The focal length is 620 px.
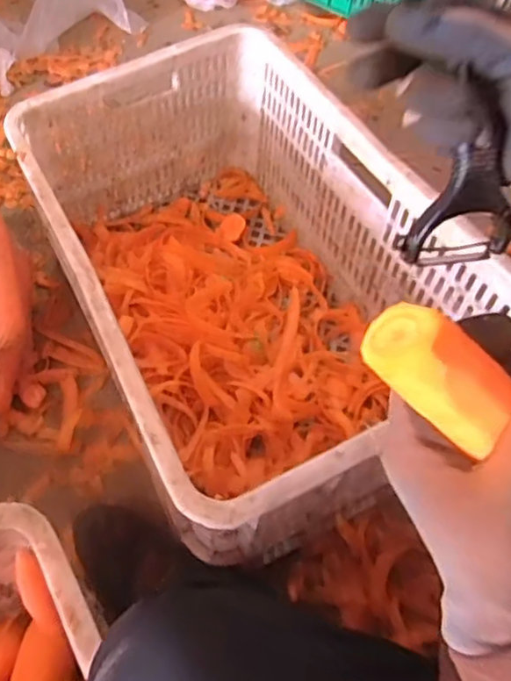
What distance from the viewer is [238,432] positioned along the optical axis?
0.754m

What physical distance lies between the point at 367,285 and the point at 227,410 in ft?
0.779

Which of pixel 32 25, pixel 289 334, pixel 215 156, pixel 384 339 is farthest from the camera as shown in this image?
pixel 32 25

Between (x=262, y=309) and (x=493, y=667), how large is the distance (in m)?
0.572

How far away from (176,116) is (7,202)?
1.052 ft

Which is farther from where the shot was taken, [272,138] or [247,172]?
[247,172]

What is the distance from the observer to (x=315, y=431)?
78.9 cm

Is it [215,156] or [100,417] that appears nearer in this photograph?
[100,417]

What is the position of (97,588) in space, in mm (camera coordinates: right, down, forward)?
(-168, 247, 681)

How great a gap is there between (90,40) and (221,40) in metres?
0.531

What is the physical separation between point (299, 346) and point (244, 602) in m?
0.479

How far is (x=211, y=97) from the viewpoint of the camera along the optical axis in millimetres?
811

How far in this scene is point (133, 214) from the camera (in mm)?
919

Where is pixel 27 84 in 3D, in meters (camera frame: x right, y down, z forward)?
(-0.420, -0.473, 1.034)

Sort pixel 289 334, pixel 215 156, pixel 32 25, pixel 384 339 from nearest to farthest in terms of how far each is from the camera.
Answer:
pixel 384 339
pixel 289 334
pixel 215 156
pixel 32 25

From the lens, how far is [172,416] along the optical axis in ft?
2.513

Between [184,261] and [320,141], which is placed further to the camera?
[184,261]

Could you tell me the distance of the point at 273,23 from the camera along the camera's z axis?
117.8 cm

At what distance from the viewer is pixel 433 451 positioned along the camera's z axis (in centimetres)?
32.4

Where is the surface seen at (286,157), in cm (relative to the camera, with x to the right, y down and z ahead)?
(4.3, -25.1, 83.1)

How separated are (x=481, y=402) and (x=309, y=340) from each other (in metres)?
0.520

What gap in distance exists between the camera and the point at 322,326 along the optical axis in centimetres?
85.4

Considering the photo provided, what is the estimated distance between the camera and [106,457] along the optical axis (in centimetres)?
76.2
